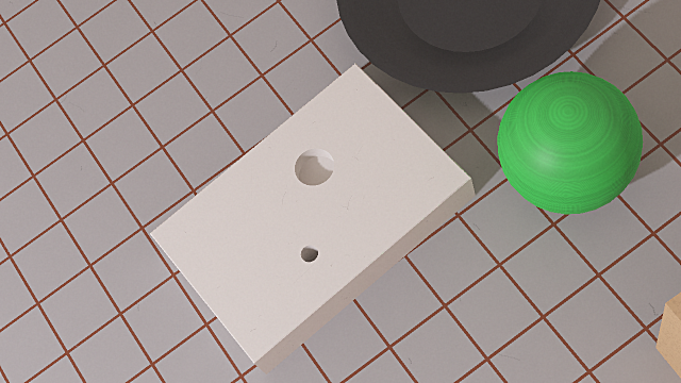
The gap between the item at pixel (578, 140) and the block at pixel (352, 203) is 16 millimeters.
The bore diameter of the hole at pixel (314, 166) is 20 millimeters.
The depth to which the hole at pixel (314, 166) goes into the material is 10 millimeters.
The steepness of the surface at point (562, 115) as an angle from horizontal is 8 degrees.
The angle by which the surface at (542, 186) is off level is 66 degrees.
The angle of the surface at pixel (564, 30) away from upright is 66 degrees.
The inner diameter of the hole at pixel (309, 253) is 9 millimeters.
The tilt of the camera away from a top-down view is 25 degrees.
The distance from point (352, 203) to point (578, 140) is 116 millimeters.
